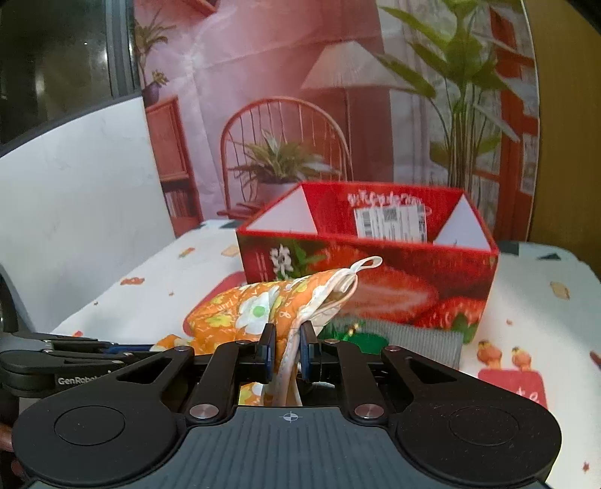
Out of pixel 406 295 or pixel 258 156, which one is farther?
pixel 258 156

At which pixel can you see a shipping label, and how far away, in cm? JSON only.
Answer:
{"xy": [391, 221], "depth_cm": 47.5}

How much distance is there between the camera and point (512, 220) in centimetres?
54.3

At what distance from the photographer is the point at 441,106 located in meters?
0.507

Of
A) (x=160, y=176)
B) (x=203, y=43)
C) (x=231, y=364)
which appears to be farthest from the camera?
(x=160, y=176)

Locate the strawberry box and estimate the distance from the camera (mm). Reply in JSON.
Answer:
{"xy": [375, 278], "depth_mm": 294}

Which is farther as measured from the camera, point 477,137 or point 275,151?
point 275,151

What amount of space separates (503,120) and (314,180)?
1.774 ft

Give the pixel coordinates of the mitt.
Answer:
(255, 309)

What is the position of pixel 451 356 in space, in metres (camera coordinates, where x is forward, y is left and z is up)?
(0.246, -0.172, -0.098)

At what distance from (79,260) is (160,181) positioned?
57.6 cm

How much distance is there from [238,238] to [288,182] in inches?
19.25

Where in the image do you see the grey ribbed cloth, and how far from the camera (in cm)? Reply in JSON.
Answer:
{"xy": [413, 342], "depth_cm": 26.9}

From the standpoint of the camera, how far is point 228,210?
0.933 metres

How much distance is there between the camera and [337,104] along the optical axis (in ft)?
2.016

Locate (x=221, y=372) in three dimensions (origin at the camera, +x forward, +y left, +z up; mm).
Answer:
(75, 19, -31)

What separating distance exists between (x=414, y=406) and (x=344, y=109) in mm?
707

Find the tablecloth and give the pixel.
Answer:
(533, 300)

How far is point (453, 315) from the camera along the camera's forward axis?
27.3 cm

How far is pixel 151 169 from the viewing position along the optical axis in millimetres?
1112

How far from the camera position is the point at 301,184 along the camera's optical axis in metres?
0.519

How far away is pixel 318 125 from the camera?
2.187 feet
